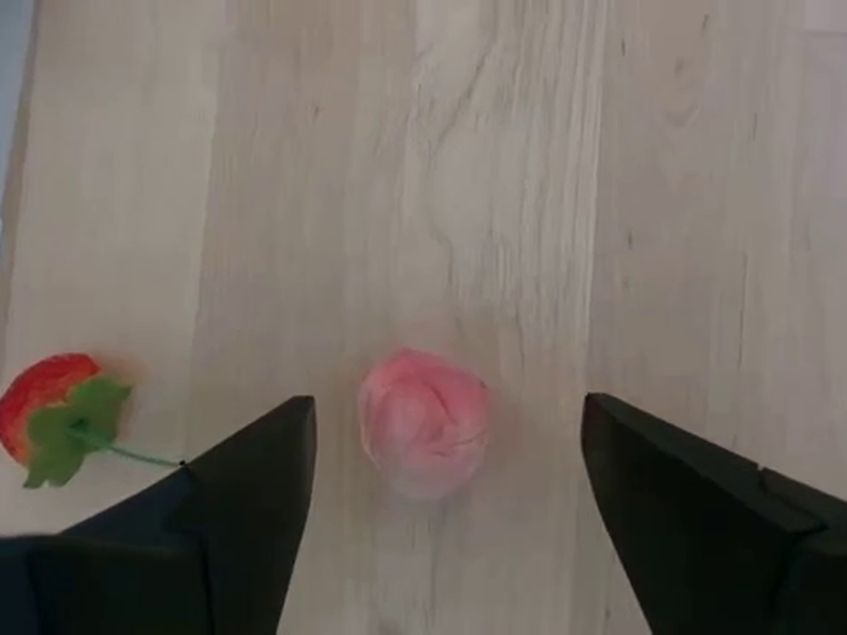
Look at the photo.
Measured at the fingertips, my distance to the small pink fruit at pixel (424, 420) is 0.5 cm.
